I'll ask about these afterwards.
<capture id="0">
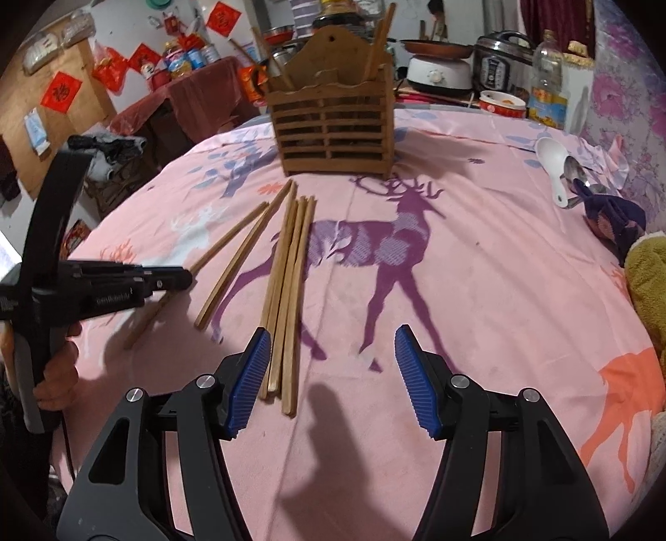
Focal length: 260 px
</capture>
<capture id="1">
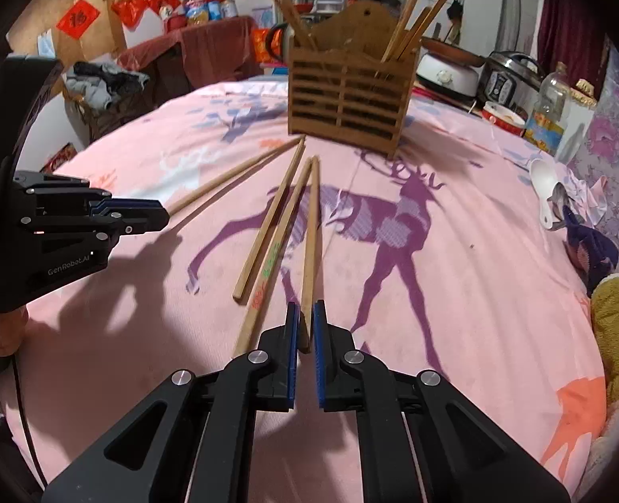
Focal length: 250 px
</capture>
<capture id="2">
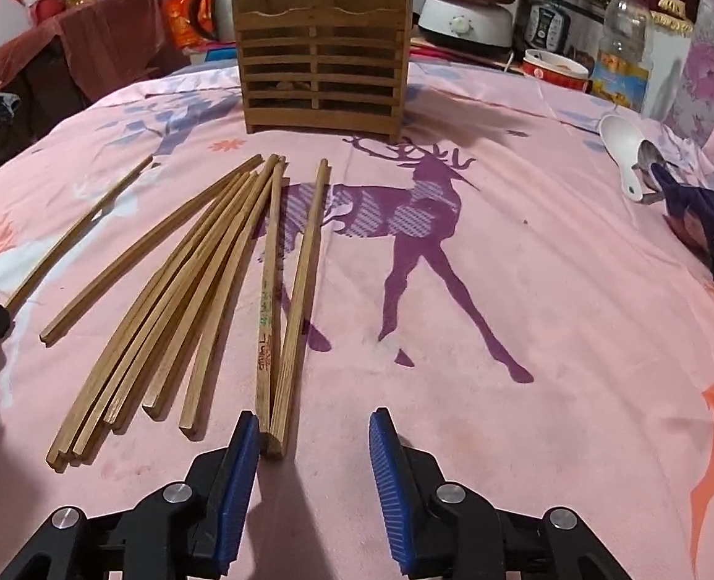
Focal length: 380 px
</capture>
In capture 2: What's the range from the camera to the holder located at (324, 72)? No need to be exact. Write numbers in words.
Eleven inches
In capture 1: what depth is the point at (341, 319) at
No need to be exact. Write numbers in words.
Five inches
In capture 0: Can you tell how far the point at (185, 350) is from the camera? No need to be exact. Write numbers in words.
Six inches
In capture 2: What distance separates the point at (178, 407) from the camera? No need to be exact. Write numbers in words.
Five inches
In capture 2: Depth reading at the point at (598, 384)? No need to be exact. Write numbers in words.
Five inches
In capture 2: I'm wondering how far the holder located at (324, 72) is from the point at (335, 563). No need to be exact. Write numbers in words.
Thirteen inches
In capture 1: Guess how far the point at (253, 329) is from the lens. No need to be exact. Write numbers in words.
Five inches
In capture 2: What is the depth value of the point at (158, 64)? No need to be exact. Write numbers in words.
Sixty-five inches
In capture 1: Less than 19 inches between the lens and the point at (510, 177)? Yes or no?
Yes
